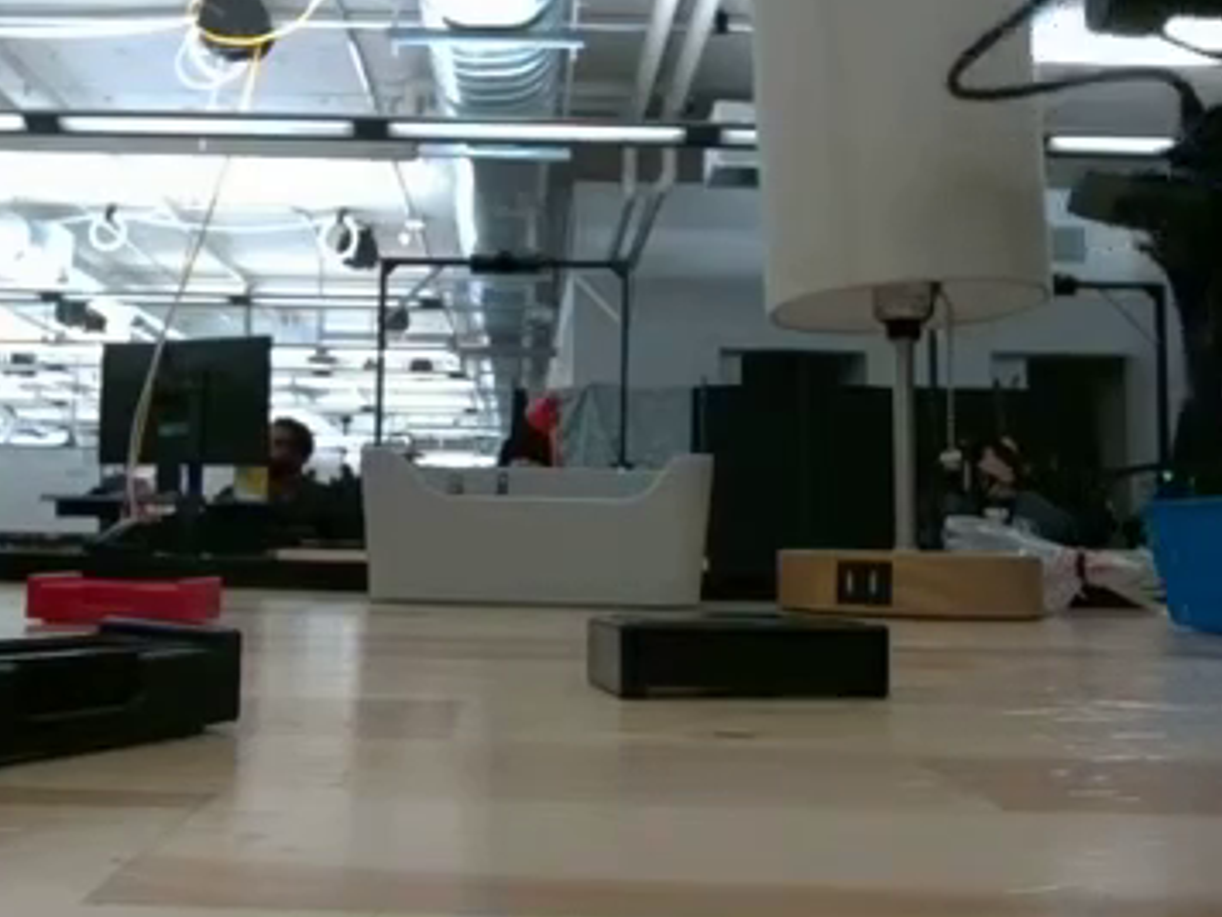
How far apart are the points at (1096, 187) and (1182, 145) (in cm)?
7.9
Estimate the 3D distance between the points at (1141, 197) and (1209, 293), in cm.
5.0
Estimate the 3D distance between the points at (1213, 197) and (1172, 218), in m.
0.016
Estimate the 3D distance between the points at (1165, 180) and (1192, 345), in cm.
8.0
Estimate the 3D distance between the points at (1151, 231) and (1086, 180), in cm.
3.8
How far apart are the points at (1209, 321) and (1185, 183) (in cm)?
5.8
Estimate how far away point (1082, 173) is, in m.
0.459
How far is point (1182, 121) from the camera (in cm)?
48.6
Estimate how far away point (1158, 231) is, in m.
0.425
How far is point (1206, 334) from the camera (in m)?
0.450
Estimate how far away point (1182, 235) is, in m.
0.425
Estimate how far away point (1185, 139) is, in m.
0.483
